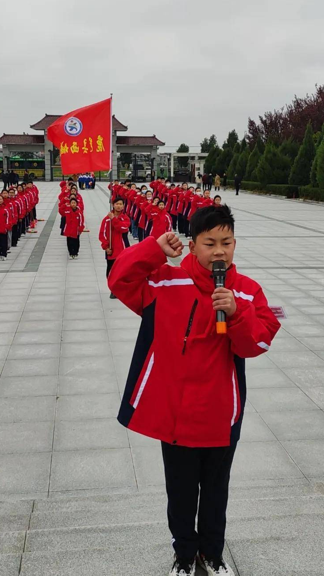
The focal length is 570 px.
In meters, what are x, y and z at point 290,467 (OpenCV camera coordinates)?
(0.83, 1.16, 3.75)

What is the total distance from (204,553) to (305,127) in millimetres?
48654

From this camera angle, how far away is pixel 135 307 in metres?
2.39

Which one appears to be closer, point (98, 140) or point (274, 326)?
point (274, 326)

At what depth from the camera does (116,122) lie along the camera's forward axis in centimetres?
5643

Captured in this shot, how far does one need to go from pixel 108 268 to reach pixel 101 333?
3155 millimetres

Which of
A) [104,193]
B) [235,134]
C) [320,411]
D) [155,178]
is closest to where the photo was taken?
[320,411]

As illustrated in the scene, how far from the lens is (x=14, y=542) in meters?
2.70

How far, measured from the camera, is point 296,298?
8.76 meters

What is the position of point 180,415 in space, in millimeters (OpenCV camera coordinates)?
(74, 510, 2306)

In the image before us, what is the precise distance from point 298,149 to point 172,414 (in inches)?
1418

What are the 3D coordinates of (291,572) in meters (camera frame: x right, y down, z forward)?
(0.55, 1.20, 2.48)

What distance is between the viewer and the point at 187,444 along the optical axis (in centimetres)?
231

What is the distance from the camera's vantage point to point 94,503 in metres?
3.14

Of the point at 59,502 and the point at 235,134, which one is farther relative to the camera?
the point at 235,134

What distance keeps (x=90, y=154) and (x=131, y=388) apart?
19.6ft

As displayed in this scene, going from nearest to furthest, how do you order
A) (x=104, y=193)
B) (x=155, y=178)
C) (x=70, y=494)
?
(x=70, y=494) → (x=104, y=193) → (x=155, y=178)

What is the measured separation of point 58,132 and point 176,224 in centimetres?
1035

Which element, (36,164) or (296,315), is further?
(36,164)

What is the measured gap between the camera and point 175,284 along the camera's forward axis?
2.30 m

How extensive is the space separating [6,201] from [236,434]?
1077 centimetres

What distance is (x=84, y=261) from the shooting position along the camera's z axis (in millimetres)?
12191

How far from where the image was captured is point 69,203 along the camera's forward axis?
1229 cm
